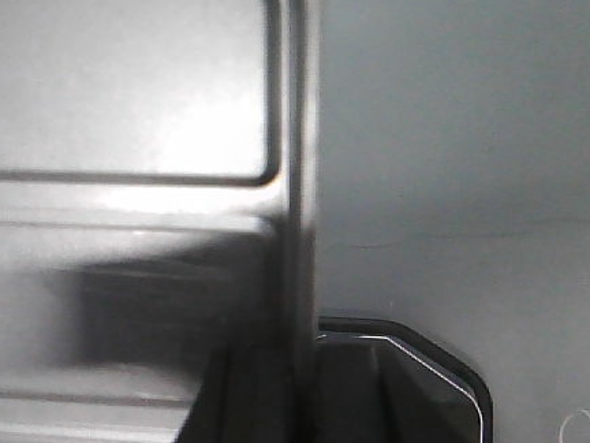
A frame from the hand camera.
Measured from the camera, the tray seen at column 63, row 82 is 13.0 centimetres away.
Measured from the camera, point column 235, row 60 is 12.4 centimetres away.
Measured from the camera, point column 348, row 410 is 9.7 centimetres away.
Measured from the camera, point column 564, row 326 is 100.1 centimetres away.
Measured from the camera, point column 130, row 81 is 12.8 centimetres away.
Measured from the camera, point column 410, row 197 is 92.9 centimetres away.
